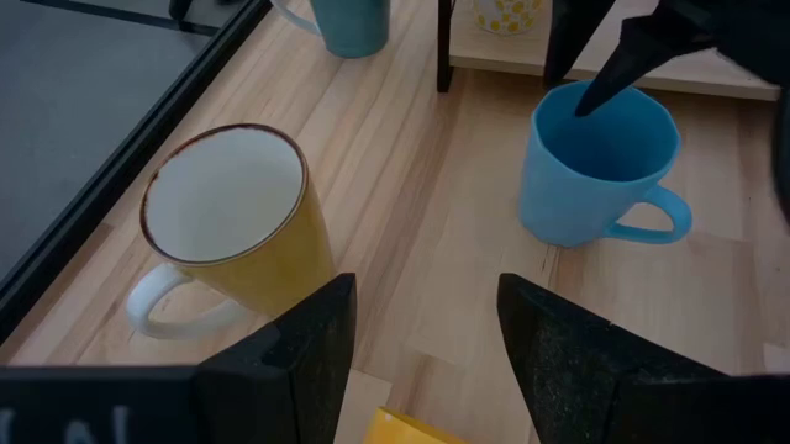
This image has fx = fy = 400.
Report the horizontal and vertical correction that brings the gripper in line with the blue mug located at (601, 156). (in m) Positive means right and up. [0.139, 0.004]
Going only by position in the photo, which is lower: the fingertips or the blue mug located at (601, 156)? the fingertips
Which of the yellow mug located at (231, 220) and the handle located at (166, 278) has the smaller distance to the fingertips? yellow mug
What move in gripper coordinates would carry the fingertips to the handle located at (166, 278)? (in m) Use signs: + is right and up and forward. [-0.135, -0.043, 0.094]
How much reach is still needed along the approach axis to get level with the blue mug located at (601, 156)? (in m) 0.197
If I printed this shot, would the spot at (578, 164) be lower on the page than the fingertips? no
